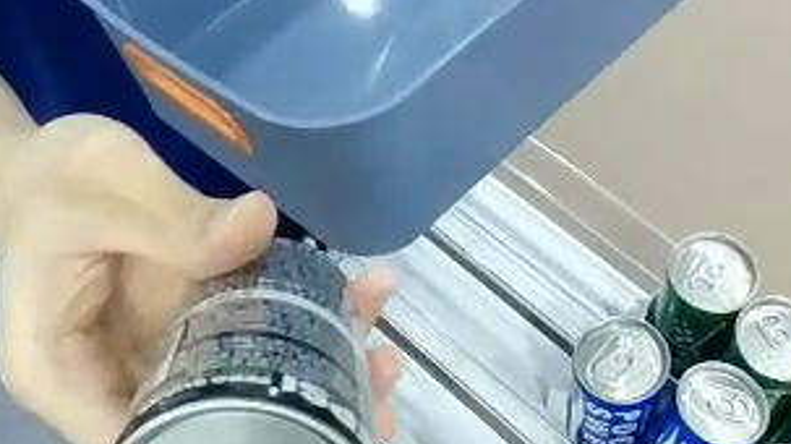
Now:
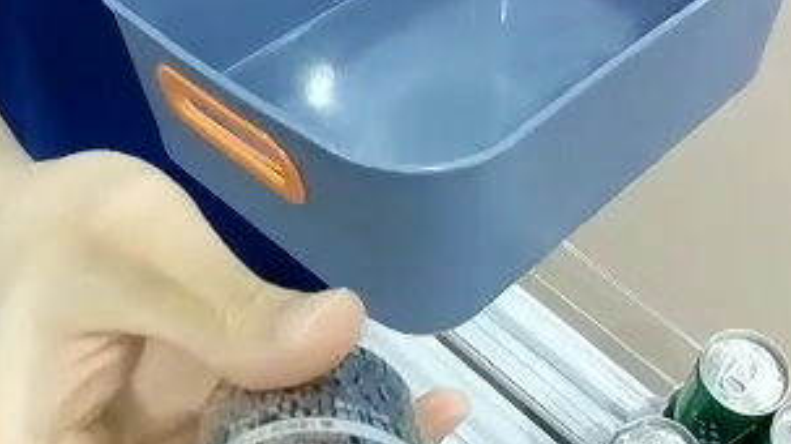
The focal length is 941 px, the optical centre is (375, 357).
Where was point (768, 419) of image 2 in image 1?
[734, 316]
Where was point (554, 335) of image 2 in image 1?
[553, 242]
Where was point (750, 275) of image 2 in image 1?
[746, 179]
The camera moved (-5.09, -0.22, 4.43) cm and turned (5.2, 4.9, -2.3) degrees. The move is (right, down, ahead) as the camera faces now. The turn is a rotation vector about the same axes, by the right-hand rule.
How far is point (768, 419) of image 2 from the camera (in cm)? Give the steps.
Same point in image 1: (734, 316)
Lens distortion: too large to triangulate
Estimated depth ≈ 47.0 cm
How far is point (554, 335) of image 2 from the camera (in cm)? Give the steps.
Same point in image 1: (553, 242)
Lens distortion: small
Corrected for the turn = (553, 242) rotated by (-5.2, -4.9, 2.3) degrees = (473, 334)
Shift in x = 473 - 554 = -81 px
Pixels from centre = 473 - 375 = 98 px
Depth = (focal length * move right - pixels from centre * move ahead) / shift = (941 * (-5.09) - 98 * 4.43) / (-81) = (-4789.69 - 434.14) / (-81) = -5223.83 / (-81) = 64.5 cm
